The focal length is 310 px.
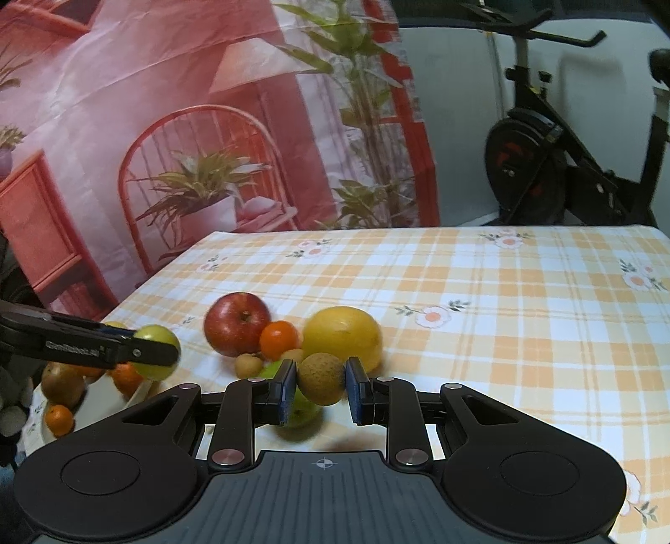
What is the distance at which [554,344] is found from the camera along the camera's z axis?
0.189 m

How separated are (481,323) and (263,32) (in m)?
0.795

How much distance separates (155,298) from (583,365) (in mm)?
575

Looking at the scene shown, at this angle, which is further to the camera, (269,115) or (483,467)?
(269,115)

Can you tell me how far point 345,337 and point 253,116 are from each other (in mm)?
667

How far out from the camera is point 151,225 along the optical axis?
0.660 metres

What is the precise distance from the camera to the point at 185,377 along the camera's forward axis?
290 mm

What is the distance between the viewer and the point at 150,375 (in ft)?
0.732

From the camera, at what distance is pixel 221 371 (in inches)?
11.18

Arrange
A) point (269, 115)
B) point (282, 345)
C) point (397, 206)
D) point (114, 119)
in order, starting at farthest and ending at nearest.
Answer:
point (397, 206), point (269, 115), point (114, 119), point (282, 345)

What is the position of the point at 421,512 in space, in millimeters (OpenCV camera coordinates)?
(17, 38, 41)

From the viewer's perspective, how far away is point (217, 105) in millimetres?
610

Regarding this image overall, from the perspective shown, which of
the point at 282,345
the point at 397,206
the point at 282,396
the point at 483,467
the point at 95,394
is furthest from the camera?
the point at 397,206

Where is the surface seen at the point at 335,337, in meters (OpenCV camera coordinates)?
(0.010, 0.030, 0.207)

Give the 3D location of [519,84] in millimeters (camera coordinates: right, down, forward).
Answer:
(732, -767, 778)

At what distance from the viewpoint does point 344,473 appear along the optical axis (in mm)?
54

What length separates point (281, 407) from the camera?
0.095 m

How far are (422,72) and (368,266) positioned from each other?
3.926ft

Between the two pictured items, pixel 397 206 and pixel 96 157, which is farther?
pixel 397 206

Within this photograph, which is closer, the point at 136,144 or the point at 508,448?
the point at 508,448

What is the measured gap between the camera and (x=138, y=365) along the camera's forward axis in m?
0.216

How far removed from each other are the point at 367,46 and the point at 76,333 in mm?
946

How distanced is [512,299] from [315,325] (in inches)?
7.09
